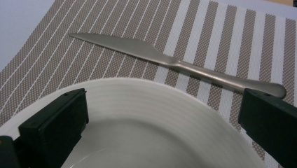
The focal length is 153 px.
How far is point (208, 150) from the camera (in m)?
0.107
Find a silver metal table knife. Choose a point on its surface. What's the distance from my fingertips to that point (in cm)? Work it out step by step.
Where the fingertips would meet: at (160, 95), depth ≈ 11.2 cm
Silver metal table knife: at (168, 61), depth ≈ 16.1 cm
Ahead = object depth − fingertip depth = 16.1 − 11.2 = 4.9 cm
Right of the fingertips ≈ 1.3 cm
Down from the fingertips ≈ -3.2 cm
Straight-line distance = √(ahead² + right² + down²) = √(4.9² + 1.3² + (-3.2)²) = 6.0 cm
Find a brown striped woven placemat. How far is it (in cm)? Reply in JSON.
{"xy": [115, 20], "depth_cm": 18.1}
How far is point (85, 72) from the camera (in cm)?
15.9
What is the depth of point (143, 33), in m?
0.176
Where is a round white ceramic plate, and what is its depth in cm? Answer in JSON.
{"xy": [147, 119], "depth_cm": 11.4}
